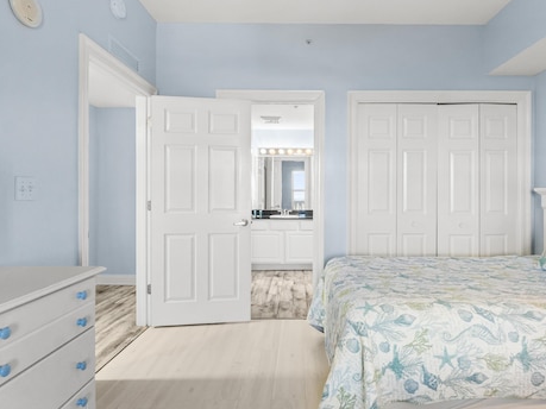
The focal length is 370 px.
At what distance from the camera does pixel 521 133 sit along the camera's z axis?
10.9 ft

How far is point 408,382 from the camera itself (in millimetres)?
1575

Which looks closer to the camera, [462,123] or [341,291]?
[341,291]

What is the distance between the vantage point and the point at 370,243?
347 centimetres

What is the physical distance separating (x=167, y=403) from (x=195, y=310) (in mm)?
1200

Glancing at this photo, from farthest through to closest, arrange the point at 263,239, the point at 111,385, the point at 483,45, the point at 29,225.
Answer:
1. the point at 263,239
2. the point at 483,45
3. the point at 111,385
4. the point at 29,225

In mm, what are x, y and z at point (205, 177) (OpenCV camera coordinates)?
(-595, -242, 3342)

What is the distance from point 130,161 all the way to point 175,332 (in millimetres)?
2607

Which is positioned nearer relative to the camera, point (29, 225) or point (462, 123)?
point (29, 225)

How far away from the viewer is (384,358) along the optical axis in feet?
5.20

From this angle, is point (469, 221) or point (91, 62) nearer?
point (91, 62)

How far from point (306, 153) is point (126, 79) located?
12.9 feet

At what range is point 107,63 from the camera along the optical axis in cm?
262

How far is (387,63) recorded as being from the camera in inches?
134

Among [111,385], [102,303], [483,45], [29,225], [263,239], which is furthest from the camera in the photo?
[263,239]

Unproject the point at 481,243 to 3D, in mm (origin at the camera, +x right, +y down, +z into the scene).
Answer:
(1990, 368, 3394)

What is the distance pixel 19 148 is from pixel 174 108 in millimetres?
1580

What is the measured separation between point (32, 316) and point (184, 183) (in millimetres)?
2135

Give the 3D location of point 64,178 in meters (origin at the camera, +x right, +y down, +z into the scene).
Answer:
(-1.17, -0.15, 2.19)

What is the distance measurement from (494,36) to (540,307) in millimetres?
2618

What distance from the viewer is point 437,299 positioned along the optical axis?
1712 mm

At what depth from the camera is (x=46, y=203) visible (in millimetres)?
2050

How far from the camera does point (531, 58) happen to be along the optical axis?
289cm
